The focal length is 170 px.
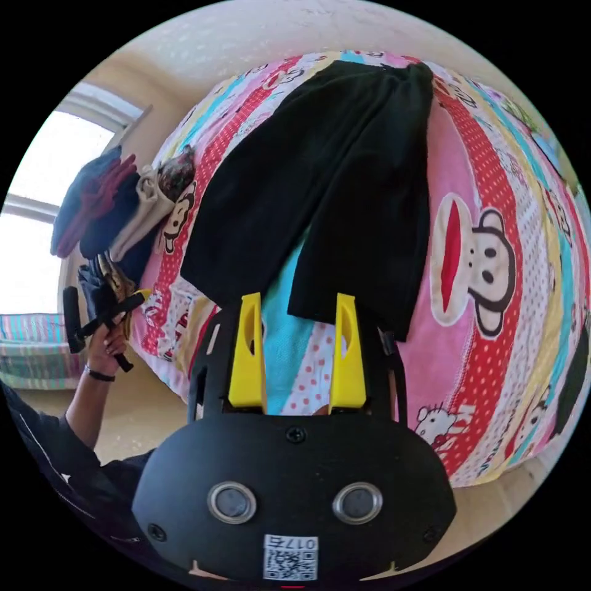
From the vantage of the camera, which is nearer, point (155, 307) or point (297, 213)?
point (297, 213)

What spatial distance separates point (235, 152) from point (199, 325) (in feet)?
0.972

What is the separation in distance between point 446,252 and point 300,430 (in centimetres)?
23.2

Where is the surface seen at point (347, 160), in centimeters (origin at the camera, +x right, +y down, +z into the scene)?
(6.8, -18.5, 17.8)

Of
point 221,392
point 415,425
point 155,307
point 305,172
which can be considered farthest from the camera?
point 155,307

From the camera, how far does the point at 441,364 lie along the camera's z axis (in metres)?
0.144

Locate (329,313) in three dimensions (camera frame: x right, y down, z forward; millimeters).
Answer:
(36, 14, 184)

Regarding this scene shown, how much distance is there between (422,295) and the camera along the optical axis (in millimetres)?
164

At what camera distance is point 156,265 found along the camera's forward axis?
0.321 meters

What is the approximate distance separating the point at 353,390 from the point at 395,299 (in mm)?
144

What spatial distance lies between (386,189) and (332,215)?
3.38 inches

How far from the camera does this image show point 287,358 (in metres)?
0.196

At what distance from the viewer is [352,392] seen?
61 mm

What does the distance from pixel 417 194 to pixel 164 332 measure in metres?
0.465

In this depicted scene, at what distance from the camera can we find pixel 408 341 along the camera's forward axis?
0.163 m

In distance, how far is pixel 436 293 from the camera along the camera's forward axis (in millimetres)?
158

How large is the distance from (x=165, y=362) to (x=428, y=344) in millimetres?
429

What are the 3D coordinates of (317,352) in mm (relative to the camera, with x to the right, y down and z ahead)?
(25, 58, 188)

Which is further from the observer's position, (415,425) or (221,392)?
(415,425)

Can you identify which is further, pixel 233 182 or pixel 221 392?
pixel 233 182

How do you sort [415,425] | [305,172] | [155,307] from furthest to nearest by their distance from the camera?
[155,307]
[305,172]
[415,425]

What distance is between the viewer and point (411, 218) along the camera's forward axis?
0.170 meters

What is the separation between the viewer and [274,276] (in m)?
0.211
